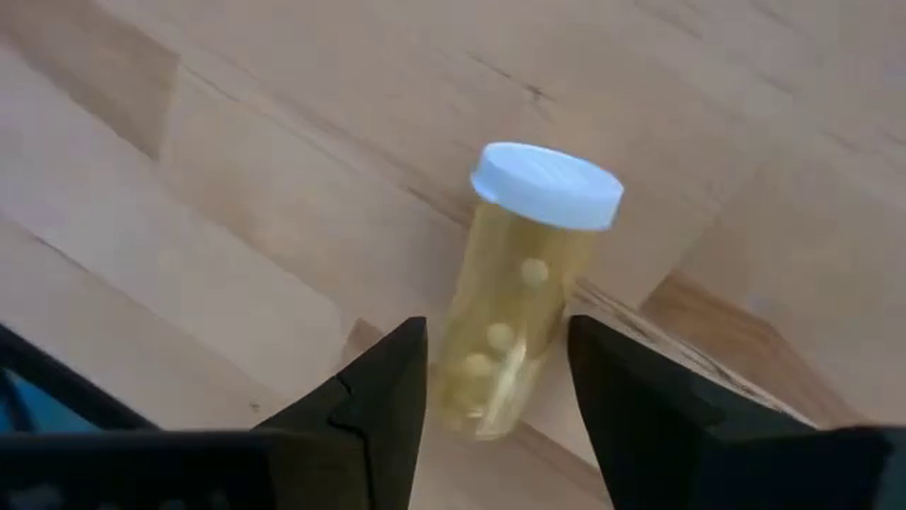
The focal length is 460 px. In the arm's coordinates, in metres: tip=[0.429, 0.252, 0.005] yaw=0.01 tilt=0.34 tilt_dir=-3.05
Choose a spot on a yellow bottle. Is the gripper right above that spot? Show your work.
Yellow bottle: pixel (523, 289)
Going straight down, the gripper lands at: (506, 333)
Error right in the picture ~ 0.004 m
Error up in the picture ~ 0.016 m
Picture right, in the arm's axes = (cos(yaw), sin(yaw)) = (cos(0.01), sin(0.01)) = (1.000, 0.010)
Picture up, in the arm's axes = (-sin(yaw), cos(yaw)) = (-0.010, 1.000)
Move = error right * picture right + error up * picture up = 0.004 * (1.000, 0.010) + 0.016 * (-0.010, 1.000) = (0.004, 0.016) m
New position = tip + move = (0.429, 0.252) + (0.004, 0.016) = (0.433, 0.268) m
Length of the move = sqrt(0.004**2 + 0.016**2) = 0.016 m
Lined up (within 0.02 m)? 0.016 < 0.02, so yes
